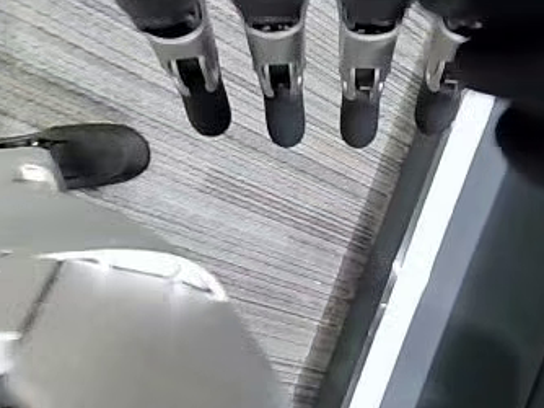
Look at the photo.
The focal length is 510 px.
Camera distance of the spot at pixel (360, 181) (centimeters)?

75.4

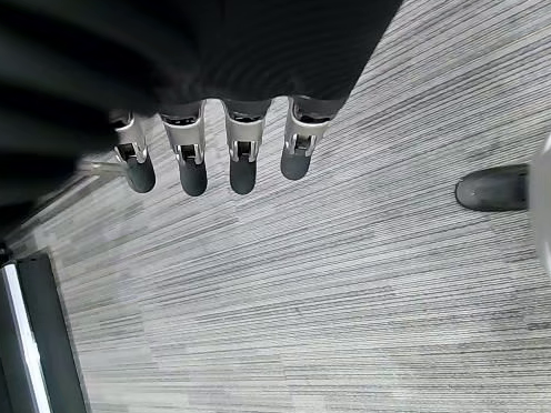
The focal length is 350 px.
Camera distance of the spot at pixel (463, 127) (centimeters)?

62.5

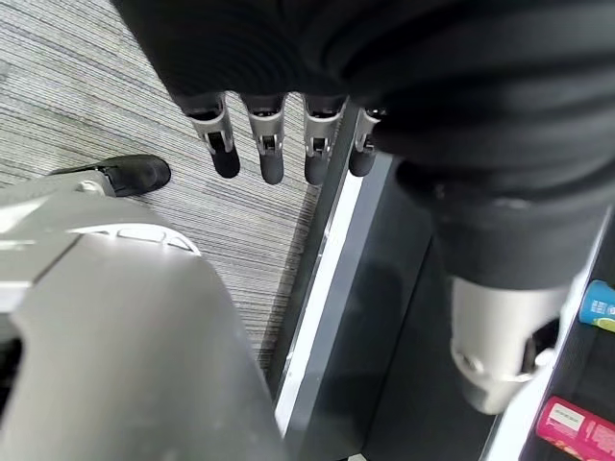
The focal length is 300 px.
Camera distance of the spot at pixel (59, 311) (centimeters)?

10.0

